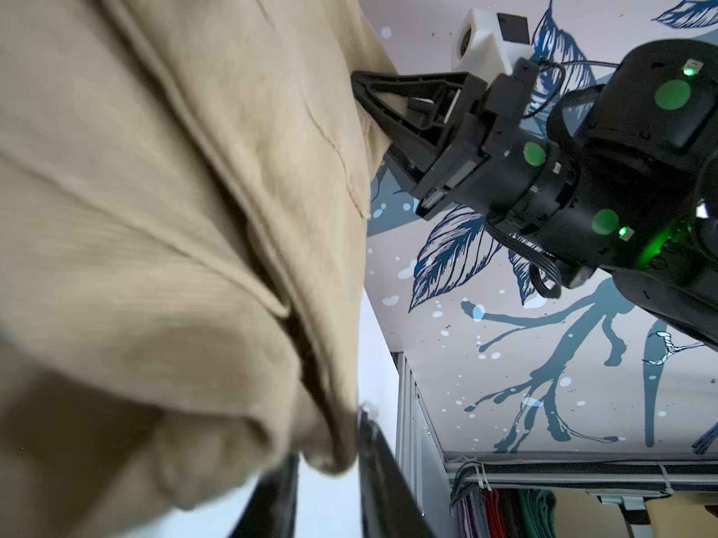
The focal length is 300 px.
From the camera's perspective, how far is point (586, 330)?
475 mm

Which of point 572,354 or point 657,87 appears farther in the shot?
point 572,354

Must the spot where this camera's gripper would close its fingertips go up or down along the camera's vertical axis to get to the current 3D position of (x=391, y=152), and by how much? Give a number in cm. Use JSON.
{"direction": "up", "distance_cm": 12.6}

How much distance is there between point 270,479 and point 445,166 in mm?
174

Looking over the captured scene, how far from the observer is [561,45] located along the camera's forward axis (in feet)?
1.06

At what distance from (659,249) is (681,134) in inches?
2.32

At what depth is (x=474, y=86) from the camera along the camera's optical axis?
0.19m

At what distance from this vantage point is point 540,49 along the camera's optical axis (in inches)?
12.89

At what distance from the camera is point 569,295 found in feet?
1.49

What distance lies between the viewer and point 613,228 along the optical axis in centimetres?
19.9

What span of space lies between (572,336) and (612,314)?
0.06 metres

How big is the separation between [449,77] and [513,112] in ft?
0.18

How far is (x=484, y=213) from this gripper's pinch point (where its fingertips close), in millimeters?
180

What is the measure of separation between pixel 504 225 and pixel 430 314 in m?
0.30

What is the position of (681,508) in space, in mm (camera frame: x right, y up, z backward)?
(516, -363, -553)

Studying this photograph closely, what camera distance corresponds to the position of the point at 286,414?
0.08 metres

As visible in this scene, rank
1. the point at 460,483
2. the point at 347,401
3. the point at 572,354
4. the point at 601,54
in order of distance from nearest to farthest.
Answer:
1. the point at 347,401
2. the point at 601,54
3. the point at 572,354
4. the point at 460,483

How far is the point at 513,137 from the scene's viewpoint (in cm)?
16.6

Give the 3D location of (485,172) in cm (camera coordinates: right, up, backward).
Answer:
(7.1, 5.2, -18.1)

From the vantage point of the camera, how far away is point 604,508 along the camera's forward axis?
1.945 ft

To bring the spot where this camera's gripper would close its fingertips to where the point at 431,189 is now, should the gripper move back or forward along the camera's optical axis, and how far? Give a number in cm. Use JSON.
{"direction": "forward", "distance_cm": 11.7}

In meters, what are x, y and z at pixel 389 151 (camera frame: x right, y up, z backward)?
(0.020, 0.078, -0.216)

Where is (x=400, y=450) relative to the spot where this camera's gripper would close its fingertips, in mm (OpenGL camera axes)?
(61, -176, -316)

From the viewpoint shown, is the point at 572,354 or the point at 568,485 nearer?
the point at 572,354

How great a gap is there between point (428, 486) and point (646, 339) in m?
0.37

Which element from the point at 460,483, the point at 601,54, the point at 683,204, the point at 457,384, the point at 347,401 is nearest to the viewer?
the point at 347,401

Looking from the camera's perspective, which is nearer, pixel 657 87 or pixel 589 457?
pixel 657 87
